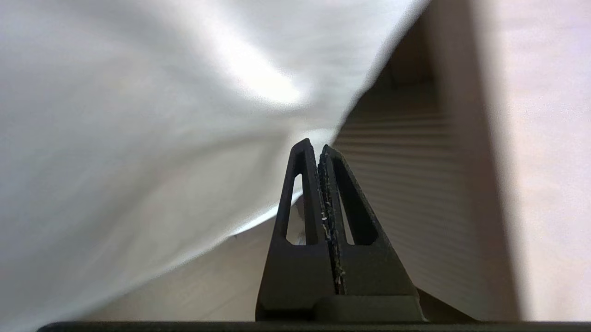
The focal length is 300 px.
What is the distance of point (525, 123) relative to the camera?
131 mm

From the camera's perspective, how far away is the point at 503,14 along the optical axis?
4.73 inches

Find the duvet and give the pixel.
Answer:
(138, 138)

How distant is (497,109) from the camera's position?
12.3 centimetres

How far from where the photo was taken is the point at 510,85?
0.125 m

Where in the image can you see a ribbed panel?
(406, 184)

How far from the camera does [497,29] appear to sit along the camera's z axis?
0.119 m

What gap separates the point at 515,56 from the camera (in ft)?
0.409

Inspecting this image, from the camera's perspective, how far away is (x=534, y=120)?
13.3cm

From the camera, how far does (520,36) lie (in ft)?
0.409
